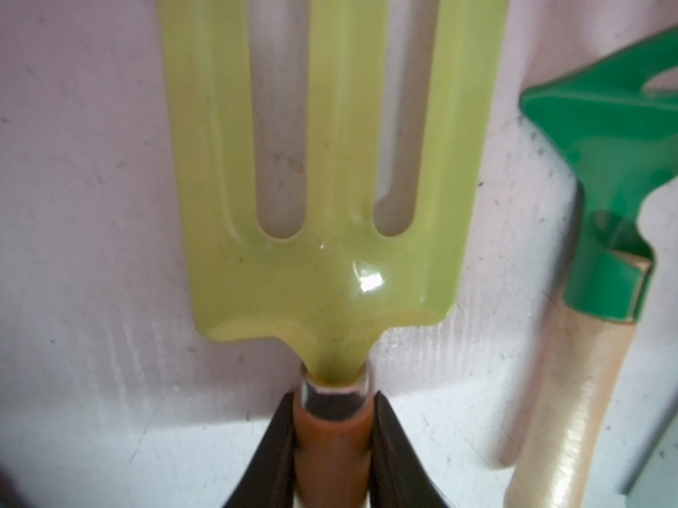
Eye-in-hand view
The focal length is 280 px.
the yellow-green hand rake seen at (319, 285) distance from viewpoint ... 7 centimeters
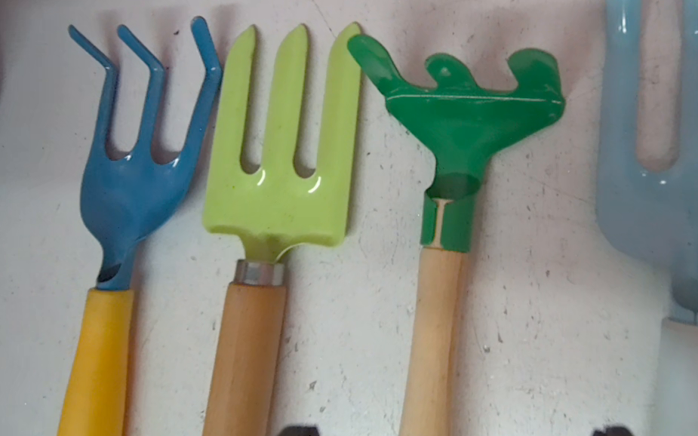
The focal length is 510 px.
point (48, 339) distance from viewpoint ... 30 centimeters
